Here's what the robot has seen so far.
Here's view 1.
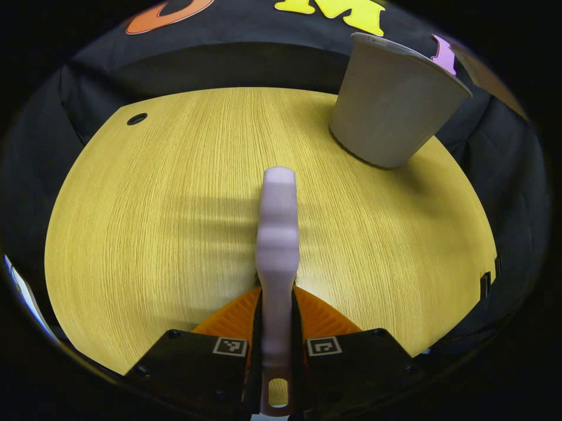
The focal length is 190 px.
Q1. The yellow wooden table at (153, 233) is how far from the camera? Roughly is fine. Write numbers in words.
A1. one hundred forty-one millimetres

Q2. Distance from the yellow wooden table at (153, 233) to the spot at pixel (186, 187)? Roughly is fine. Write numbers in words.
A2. sixty-two millimetres

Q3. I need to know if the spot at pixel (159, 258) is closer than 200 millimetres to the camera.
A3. yep

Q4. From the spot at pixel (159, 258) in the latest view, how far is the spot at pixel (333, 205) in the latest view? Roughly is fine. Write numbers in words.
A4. one hundred seventy-five millimetres

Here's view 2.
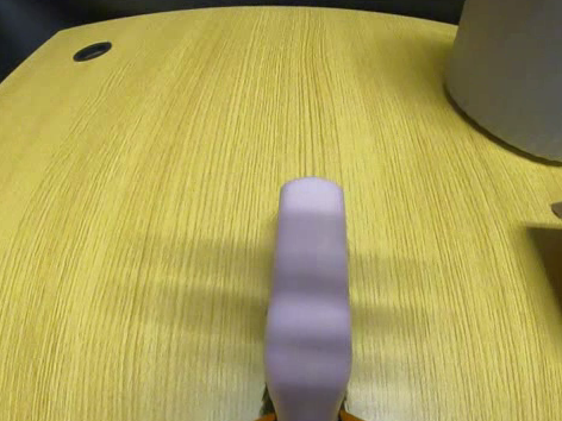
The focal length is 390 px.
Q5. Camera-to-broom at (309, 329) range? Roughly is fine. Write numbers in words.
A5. one hundred thirty millimetres

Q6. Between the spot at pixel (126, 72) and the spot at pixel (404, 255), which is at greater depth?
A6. the spot at pixel (126, 72)

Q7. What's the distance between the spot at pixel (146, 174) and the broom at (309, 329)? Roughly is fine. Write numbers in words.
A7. one hundred eighty-five millimetres

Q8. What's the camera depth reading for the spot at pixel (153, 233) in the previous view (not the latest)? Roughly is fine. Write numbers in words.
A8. one hundred forty-one millimetres

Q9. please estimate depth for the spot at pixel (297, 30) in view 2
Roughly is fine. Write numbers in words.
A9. four hundred seven millimetres

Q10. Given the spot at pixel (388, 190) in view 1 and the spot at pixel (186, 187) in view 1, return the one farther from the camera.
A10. the spot at pixel (388, 190) in view 1

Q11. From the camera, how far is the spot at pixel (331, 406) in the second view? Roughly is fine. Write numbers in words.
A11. one hundred thirteen millimetres

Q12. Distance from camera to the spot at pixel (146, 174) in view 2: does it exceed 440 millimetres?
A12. nope

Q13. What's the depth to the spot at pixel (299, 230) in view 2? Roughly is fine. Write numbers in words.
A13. one hundred fifty-eight millimetres

